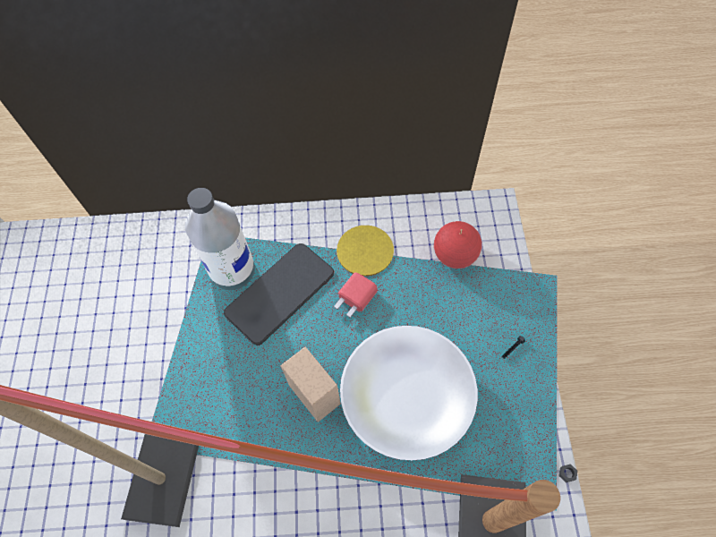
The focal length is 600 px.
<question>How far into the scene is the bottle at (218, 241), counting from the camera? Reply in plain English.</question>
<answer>I'd estimate 77.1 cm.</answer>
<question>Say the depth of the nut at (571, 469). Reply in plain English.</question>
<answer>Around 75.9 cm.</answer>
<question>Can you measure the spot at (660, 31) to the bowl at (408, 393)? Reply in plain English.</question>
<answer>184.5 cm</answer>
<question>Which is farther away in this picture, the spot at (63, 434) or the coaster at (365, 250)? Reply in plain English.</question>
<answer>That would be the coaster at (365, 250).</answer>
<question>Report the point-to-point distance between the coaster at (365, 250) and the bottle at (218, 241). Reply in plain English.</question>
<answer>That's roughly 23.6 cm.</answer>
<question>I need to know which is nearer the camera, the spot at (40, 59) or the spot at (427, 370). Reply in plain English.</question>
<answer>Pretty sure it's the spot at (427, 370).</answer>
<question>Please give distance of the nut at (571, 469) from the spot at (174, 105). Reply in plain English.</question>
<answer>Best guess: 85.4 cm.</answer>
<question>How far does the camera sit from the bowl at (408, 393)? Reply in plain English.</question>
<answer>80.9 cm from the camera.</answer>
